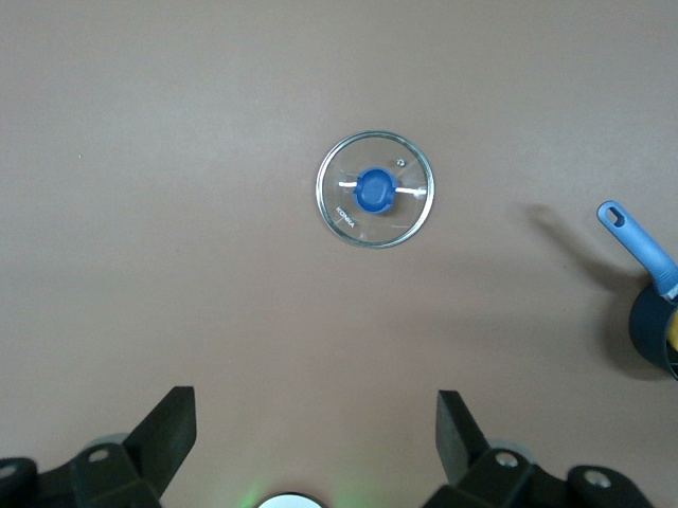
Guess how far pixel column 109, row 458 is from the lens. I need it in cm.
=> approx. 10.2cm
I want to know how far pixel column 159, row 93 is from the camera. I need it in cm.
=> approx. 60.6cm
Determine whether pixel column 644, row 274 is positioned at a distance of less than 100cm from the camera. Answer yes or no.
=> yes
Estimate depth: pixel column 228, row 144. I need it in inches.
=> approx. 24.1in
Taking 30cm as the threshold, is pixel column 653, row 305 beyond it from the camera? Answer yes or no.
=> yes
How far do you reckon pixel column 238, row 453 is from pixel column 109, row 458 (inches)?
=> approx. 26.1in
